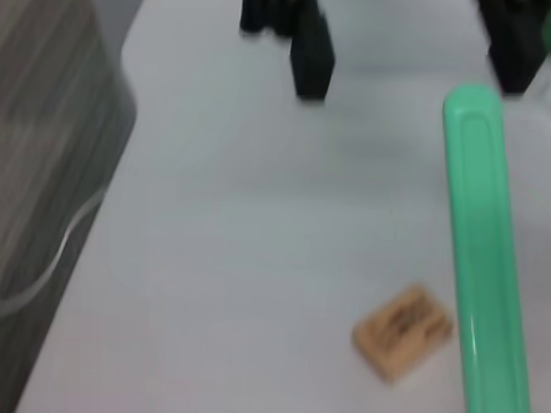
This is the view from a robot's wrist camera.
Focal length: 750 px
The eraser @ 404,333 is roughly 23 millimetres across.
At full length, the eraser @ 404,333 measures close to 35 millimetres.
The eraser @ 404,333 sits 274 millimetres from the camera.
